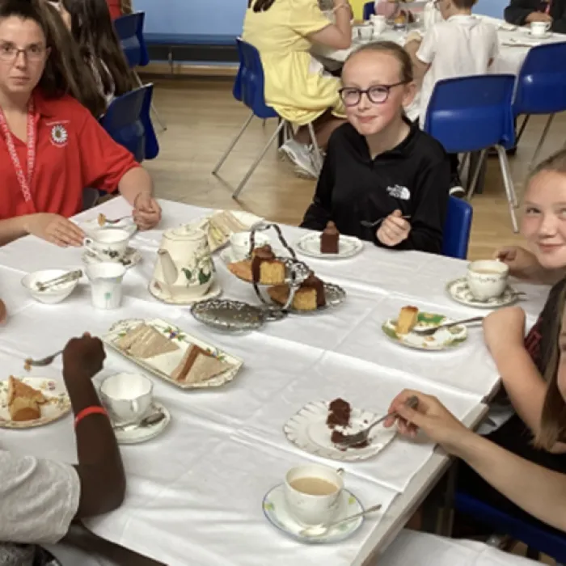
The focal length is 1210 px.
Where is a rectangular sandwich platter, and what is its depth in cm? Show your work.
Location: (172, 357)
Opposite edges: (109, 331), (237, 373)
Span in pixels = √((237 − 109)² + (373 − 331)²) = 135 px
Actual span ≈ 22.7 cm
Distance from the camera = focal length × actual span / span in pixels = 1210 × 22.7 / 135 = 203.5 cm
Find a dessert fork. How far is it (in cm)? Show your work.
Location: (366, 431)
Opposite edges: (337, 445), (418, 399)
Span in pixels = √((418 − 337)² + (445 − 399)²) = 93 px
Actual span ≈ 14.1 cm
Distance from the camera = focal length × actual span / span in pixels = 1210 × 14.1 / 93 = 183.5 cm
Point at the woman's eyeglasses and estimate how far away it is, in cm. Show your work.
Location: (369, 92)
Opposite edges: (340, 97), (406, 83)
Span in pixels = √((406 − 340)² + (97 − 83)²) = 67 px
Actual span ≈ 14.9 cm
Distance from the camera = focal length × actual span / span in pixels = 1210 × 14.9 / 67 = 269.1 cm
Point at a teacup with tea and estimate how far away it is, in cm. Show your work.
Location: (313, 493)
Opposite edges: (309, 525), (316, 464)
Span in pixels = √((316 − 309)² + (525 − 464)²) = 61 px
Actual span ≈ 8.5 cm
Distance from the camera = focal length × actual span / span in pixels = 1210 × 8.5 / 61 = 168.6 cm
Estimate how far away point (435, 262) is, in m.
2.489
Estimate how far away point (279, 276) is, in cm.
222.4
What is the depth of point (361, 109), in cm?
269.8
